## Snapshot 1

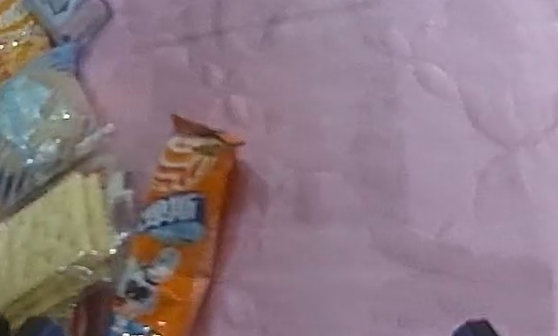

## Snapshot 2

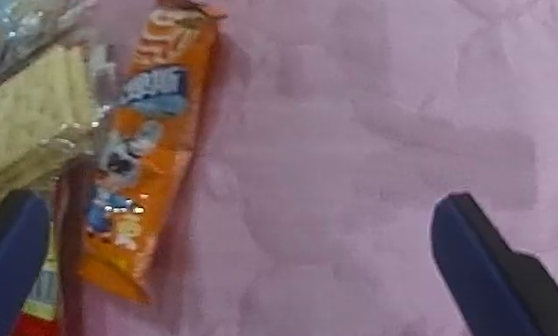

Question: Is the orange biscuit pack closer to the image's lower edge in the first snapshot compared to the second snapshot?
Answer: Yes.

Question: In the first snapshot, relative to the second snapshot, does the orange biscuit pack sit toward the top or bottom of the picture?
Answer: Bottom.

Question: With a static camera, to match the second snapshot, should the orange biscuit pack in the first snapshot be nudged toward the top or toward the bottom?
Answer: Toward the top.

